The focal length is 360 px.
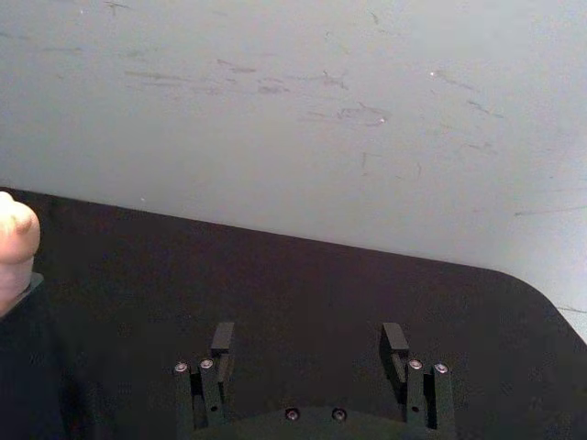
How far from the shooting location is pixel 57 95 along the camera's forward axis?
0.39 m

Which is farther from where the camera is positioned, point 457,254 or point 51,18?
point 457,254

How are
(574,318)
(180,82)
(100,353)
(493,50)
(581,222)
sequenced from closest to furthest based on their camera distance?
(100,353) → (493,50) → (180,82) → (581,222) → (574,318)

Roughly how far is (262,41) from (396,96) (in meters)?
0.14

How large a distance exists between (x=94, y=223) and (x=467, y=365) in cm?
40.4

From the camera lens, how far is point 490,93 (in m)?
0.35

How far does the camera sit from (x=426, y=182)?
0.40 metres

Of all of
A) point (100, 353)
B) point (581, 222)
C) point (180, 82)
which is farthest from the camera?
point (581, 222)

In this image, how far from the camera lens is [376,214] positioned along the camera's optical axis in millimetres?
424

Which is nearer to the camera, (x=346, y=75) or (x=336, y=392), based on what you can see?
(x=336, y=392)

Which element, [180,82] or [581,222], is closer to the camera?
[180,82]

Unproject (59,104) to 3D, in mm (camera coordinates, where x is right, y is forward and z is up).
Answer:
(-256, 394, 127)

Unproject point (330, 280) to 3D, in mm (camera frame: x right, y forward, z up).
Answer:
(41, 380, -63)

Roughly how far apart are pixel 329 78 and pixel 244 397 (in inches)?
11.66

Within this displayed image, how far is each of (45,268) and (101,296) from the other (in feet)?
0.22

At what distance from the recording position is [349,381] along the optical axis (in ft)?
0.95

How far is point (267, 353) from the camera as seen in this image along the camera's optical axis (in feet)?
0.98

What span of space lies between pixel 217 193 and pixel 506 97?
321 millimetres

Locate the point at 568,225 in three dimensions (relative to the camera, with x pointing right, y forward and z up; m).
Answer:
(0.317, 0.410, -0.006)

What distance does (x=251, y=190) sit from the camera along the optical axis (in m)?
0.42

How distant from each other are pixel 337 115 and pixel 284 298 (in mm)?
193

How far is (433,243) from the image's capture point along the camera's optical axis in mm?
435

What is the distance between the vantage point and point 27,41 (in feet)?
1.20
